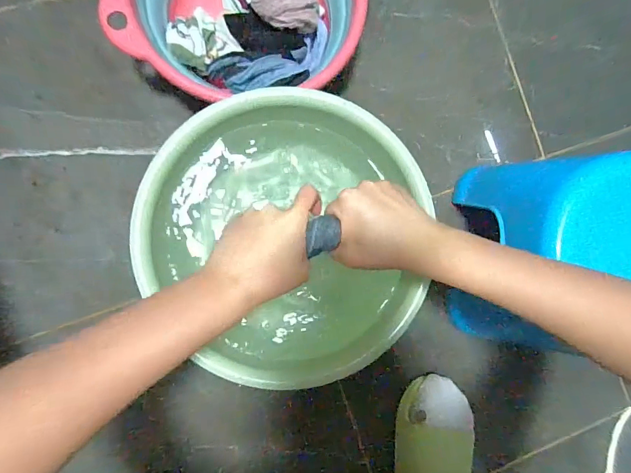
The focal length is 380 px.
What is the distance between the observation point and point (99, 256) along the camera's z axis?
0.521 metres

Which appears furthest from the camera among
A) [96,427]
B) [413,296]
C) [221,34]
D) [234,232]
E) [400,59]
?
[400,59]

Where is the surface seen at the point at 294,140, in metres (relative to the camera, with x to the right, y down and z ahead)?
(-0.025, -0.123, 0.488)

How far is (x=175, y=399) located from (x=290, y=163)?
35.8 centimetres

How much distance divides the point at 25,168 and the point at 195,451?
0.422m

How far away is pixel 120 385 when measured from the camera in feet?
0.740

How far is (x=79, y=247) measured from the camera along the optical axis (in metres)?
0.516

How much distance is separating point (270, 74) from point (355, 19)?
4.68 inches

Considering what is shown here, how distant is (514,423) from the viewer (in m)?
0.566

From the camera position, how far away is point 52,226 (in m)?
0.508

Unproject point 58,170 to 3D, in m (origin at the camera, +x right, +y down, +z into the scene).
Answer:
(-0.326, -0.084, 0.507)

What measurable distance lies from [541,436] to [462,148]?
1.472ft

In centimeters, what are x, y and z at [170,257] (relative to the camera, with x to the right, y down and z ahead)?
(-15.6, 2.2, 42.2)

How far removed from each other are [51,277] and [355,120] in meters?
0.430

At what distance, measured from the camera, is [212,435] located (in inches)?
20.64

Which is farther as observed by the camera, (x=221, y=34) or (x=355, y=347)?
(x=221, y=34)

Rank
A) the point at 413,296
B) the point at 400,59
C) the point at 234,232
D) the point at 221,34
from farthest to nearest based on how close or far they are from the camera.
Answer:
the point at 400,59 → the point at 221,34 → the point at 413,296 → the point at 234,232

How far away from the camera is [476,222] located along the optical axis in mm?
529

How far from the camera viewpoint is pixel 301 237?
0.316 meters

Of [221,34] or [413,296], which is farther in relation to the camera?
[221,34]

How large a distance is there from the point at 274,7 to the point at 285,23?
0.066 feet

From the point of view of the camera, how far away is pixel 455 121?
547 mm
